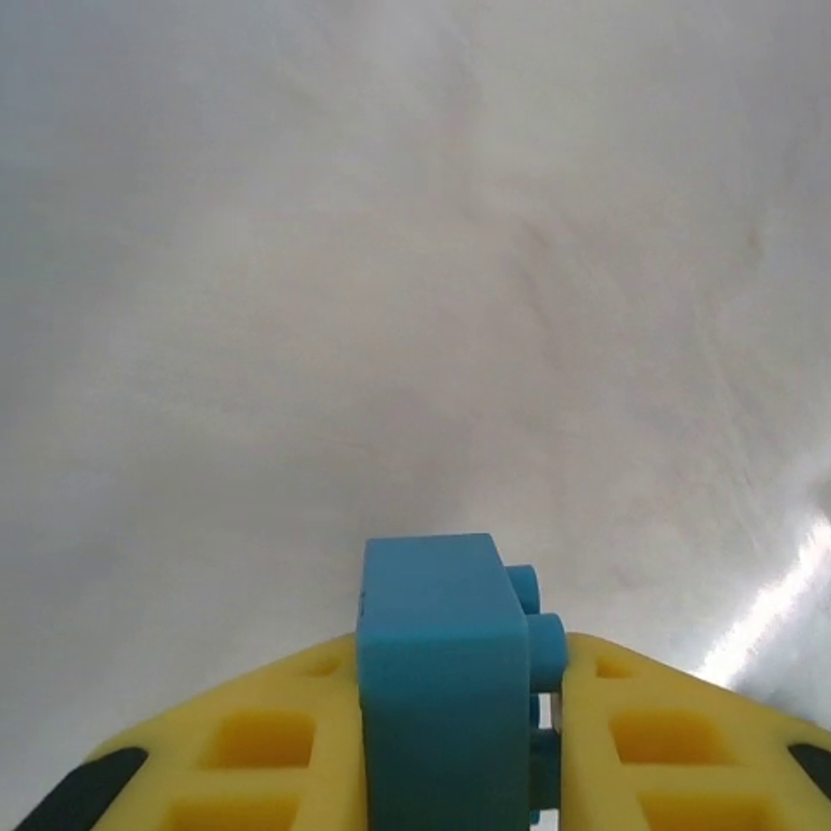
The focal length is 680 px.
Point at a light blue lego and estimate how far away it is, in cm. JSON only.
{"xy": [459, 650], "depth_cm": 7.2}
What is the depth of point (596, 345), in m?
0.17
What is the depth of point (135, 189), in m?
0.17
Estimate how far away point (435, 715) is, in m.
0.07
